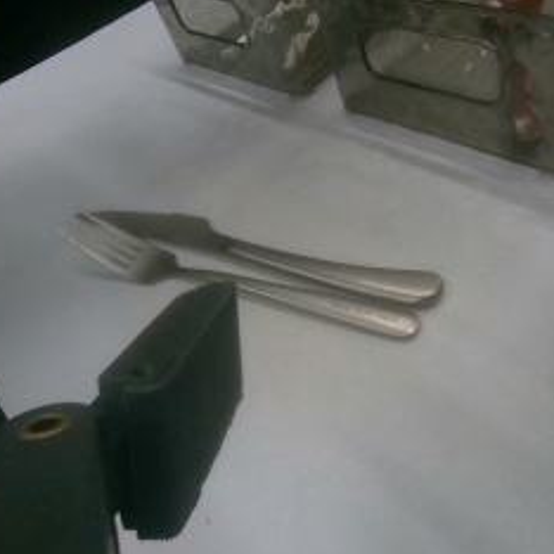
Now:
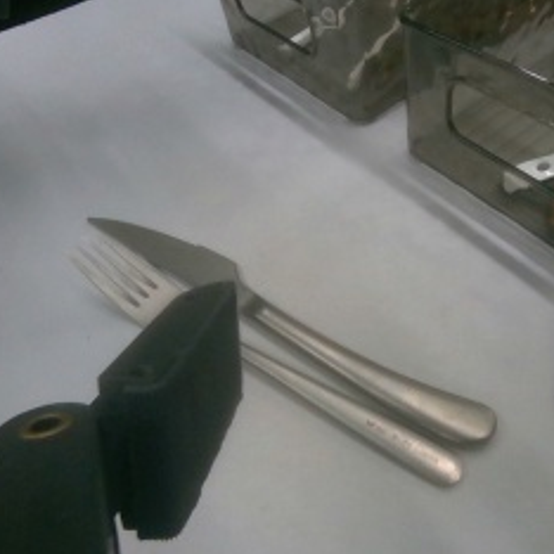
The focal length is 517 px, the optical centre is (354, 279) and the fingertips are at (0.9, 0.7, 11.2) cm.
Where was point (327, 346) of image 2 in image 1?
[292, 259]
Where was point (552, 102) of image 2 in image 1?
[450, 17]
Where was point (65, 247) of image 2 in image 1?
[59, 229]
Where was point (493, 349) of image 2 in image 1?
[434, 233]
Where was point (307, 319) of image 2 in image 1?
[273, 244]
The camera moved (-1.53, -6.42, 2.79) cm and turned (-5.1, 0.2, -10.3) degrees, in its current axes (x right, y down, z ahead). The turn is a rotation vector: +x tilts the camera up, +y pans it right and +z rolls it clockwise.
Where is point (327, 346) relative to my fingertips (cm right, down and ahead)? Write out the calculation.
Same point in image 1: (292, 259)
Lens distortion: small
Without the rotation = (292, 259) rotated by (5.1, -0.2, 10.3) degrees = (298, 202)
Disparity in y = 202 - 346 = -144 px
Pixels from centre = 202 - 279 = -77 px
Depth = (focal length × move down - pixels from centre × move ahead) / disparity = (517 × (-6.42) - (-77) × 2.79) / (-144) = (-3319.14 - (-214.83)) / (-144) = -3104.31 / (-144) = 21.6 cm
Right of the camera = (x - centre x) × depth / focal length = (327 - 354) × 21.6 / 517 = -1.1 cm
Down from the camera = (y - centre y) × depth / focal length = (346 - 279) × 21.6 / 517 = 2.8 cm
Offset = (right, down, depth) - fingertips = (-1.1, 2.8, 21.6) - (0.9, 0.7, 11.2) = (-2.0, 2.1, 10.4) cm
Between the fingers? no
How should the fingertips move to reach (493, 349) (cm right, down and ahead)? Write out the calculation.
Same point in image 1: (434, 233)
Lens distortion: small
Without the rotation = (434, 233) rotated by (5.1, -0.2, 10.3) degrees = (444, 202)
Disparity in y = 202 - 349 = -147 px
Pixels from centre = 202 - 279 = -77 px
Depth = (focal length × move down - pixels from centre × move ahead) / disparity = (517 × (-6.42) - (-77) × 2.79) / (-147) = (-3319.14 - (-214.83)) / (-147) = -3104.31 / (-147) = 21.1 cm
Right of the camera = (x - centre x) × depth / focal length = (493 - 354) × 21.1 / 517 = 5.7 cm
Down from the camera = (y - centre y) × depth / focal length = (349 - 279) × 21.1 / 517 = 2.9 cm
Offset = (right, down, depth) - fingertips = (5.7, 2.9, 21.1) - (0.9, 0.7, 11.2) = (4.8, 2.2, 9.9) cm
Between the fingers? no
